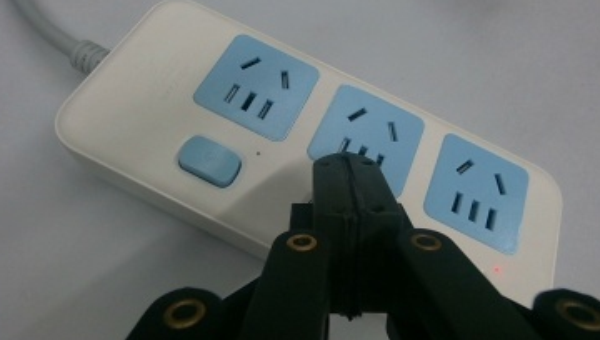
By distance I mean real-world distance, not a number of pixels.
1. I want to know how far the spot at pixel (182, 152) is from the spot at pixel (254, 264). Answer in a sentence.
Measured point to point, the spot at pixel (182, 152) and the spot at pixel (254, 264) are 48 millimetres apart.
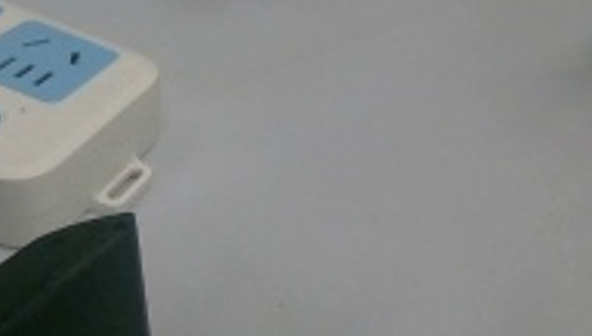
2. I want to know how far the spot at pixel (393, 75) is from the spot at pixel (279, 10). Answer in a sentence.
Measured point to point, the spot at pixel (393, 75) and the spot at pixel (279, 10) are 67 millimetres apart.
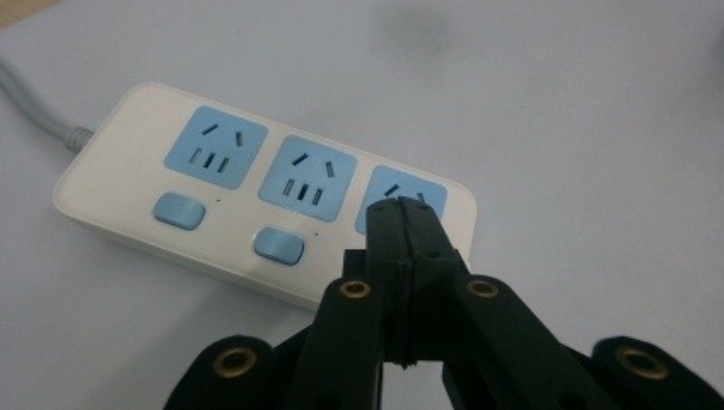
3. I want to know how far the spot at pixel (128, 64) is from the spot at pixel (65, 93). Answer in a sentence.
Measured point to point, the spot at pixel (128, 64) and the spot at pixel (65, 93) are 35 millimetres apart.
